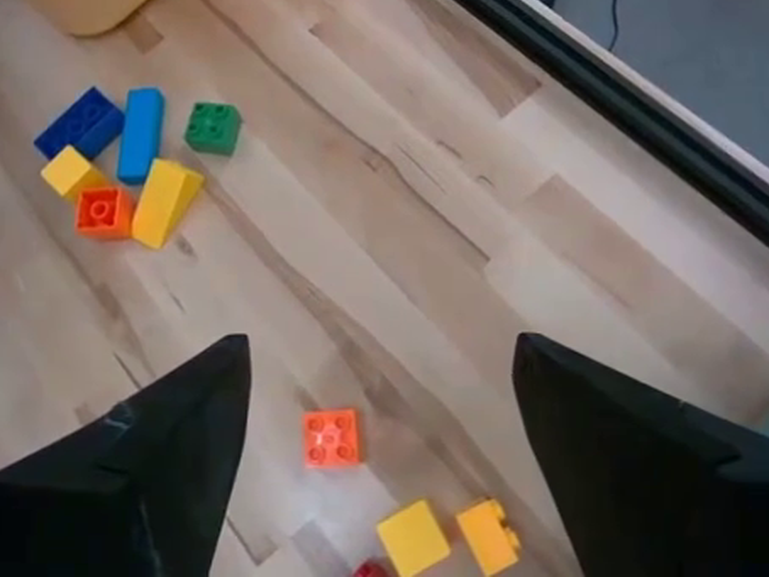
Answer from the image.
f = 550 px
1. What's the minimum gripper opening that fits around the orange block near (x=332, y=435)? Use millimeters. Digits only.
31
